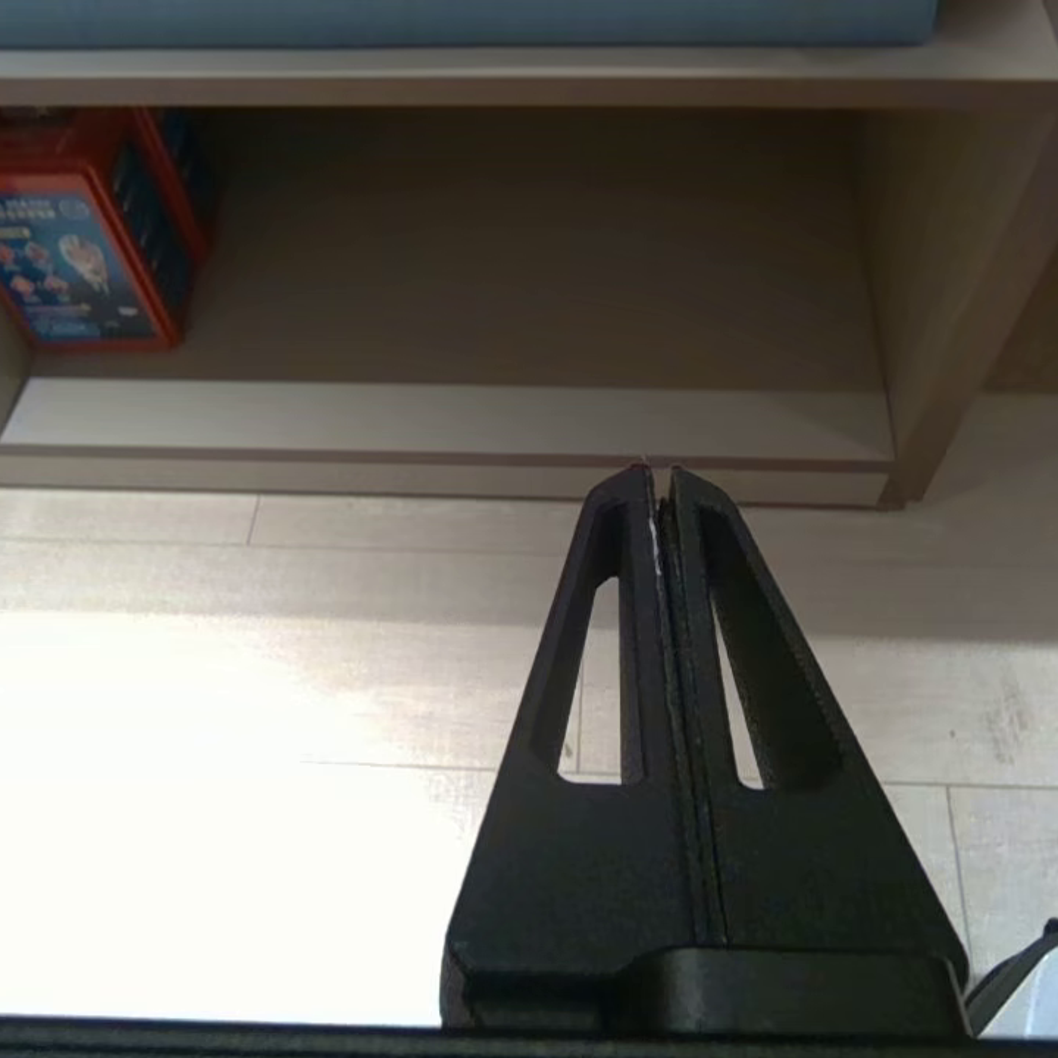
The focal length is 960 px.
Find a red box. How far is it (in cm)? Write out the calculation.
Location: (44, 185)
Edge pixels: (16, 123), (115, 350)
Apparent span = sqrt((115 - 16)^2 + (350 - 123)^2) = 248 px
Physical span ≈ 19.5 cm
Depth = focal length * physical span / apparent span = 960 * 19.5 / 248 = 75.5 cm
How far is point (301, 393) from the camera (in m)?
0.849
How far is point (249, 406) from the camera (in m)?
0.844
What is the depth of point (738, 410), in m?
0.828
